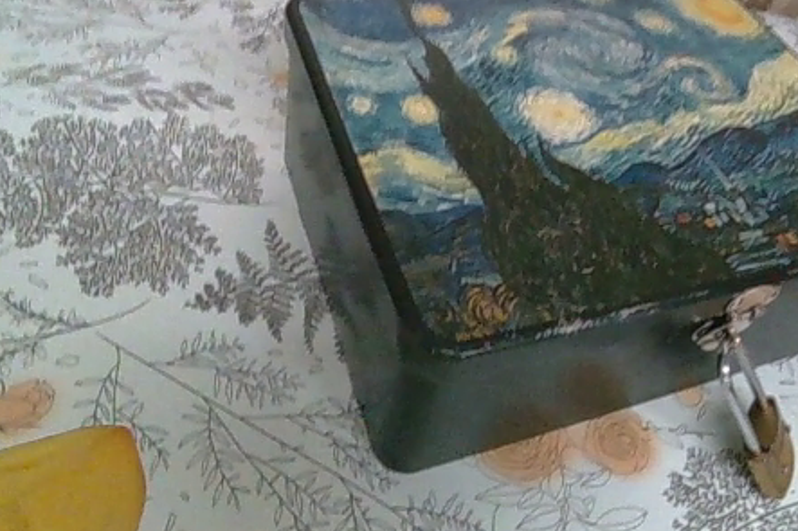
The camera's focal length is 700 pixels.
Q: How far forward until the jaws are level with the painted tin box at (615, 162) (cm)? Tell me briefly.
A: I'd say 17.0 cm.
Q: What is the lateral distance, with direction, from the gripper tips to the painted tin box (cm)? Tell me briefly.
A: About 4.9 cm to the right, I think.
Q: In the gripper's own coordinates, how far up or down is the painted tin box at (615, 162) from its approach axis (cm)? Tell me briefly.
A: Move the gripper 2.9 cm down.
